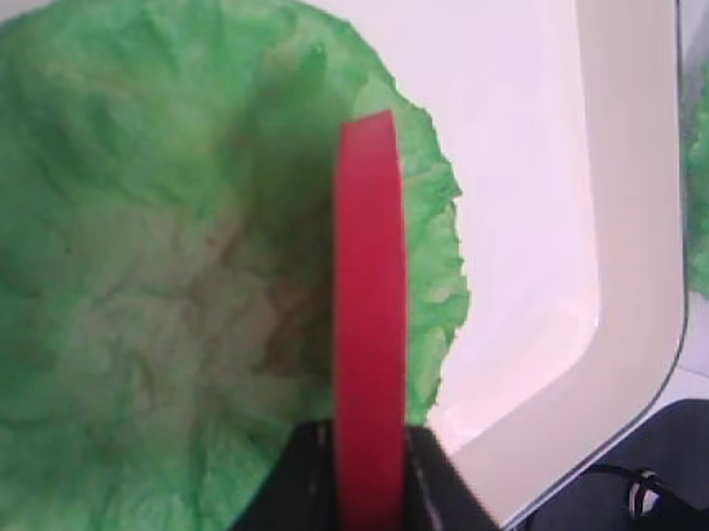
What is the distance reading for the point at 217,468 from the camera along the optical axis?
0.533 ft

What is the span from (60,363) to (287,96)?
0.198 ft

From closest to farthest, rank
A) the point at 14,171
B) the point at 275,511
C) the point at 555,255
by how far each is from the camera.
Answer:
the point at 275,511
the point at 14,171
the point at 555,255

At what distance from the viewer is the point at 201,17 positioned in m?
0.133

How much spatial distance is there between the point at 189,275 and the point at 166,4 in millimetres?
46

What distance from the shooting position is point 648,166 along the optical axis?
0.244m

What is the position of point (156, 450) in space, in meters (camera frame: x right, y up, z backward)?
(-0.037, -0.035, -0.153)

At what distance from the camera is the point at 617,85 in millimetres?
237

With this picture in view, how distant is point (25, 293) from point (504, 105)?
14.4cm

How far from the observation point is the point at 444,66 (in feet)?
0.684

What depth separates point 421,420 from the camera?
18.8cm

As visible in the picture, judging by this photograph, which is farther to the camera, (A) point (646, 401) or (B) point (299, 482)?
(A) point (646, 401)

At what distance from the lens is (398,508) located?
9.5 cm

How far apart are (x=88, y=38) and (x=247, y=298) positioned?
0.180 feet

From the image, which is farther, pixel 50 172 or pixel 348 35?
pixel 348 35

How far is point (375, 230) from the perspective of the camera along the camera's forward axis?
98mm

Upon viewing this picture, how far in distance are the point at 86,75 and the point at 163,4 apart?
0.017 m

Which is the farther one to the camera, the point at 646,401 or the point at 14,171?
the point at 646,401

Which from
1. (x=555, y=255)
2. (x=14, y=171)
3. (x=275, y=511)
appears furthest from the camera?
(x=555, y=255)

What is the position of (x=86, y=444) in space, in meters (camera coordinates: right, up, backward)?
(-0.047, -0.032, -0.144)

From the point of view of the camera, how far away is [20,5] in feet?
0.457

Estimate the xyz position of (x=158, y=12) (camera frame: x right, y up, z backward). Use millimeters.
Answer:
(-31, 40, -130)

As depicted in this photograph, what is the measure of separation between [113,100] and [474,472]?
6.37 inches
